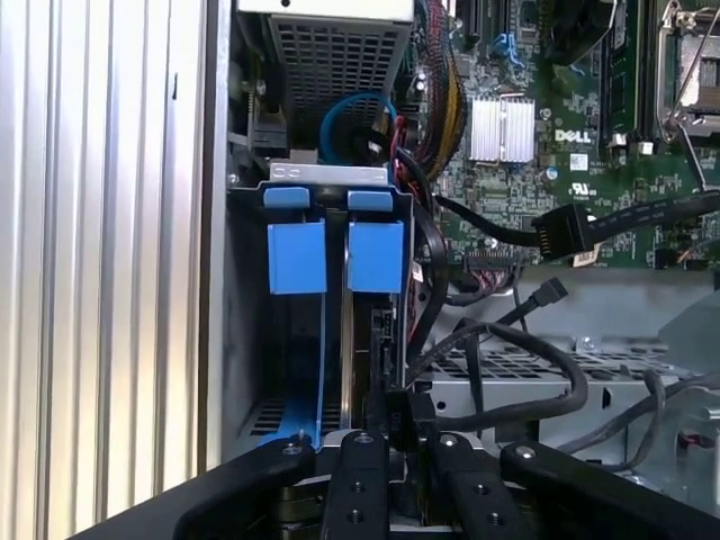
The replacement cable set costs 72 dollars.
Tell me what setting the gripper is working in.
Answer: It is working inside an open metal computer case.
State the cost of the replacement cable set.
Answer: 72 dollars
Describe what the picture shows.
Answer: A black gripper reaches into an open computer case with blue plastic parts, black cables and a green circuit board, beside a ridged metallic surface.
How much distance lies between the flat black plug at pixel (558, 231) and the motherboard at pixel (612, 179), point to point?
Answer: Approximately 23.1 centimeters.
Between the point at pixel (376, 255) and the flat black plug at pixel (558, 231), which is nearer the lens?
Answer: The flat black plug.
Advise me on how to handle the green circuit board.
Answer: Hold it by its edges and ground yourself first to avoid static damage.
